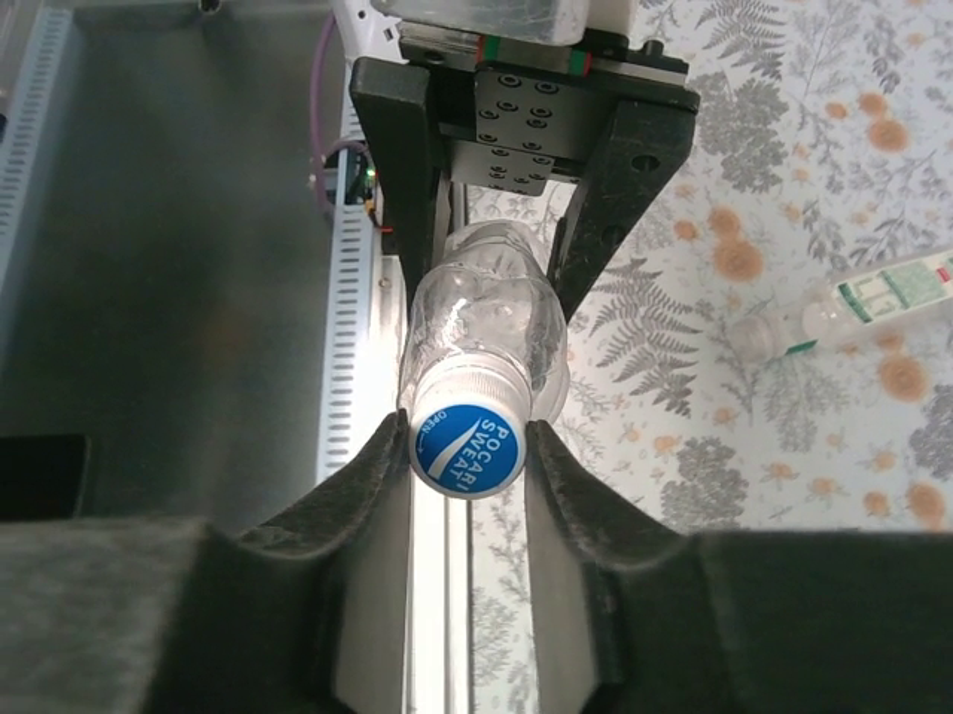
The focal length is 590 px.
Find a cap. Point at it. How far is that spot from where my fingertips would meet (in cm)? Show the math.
Where the fingertips would meet: at (472, 430), depth ≈ 14.9 cm
Cap: at (471, 400), depth ≈ 13.4 cm
Ahead = object depth - fingertip depth = 13.4 - 14.9 = -1.5 cm
Right of the fingertips ≈ 0.0 cm
Down from the fingertips ≈ -0.9 cm
Straight-line distance = sqrt(ahead^2 + right^2 + down^2) = sqrt((-1.5)^2 + 0.0^2 + (-0.9)^2) = 1.7 cm
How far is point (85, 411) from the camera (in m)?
0.53
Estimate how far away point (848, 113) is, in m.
0.60
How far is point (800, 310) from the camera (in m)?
0.48
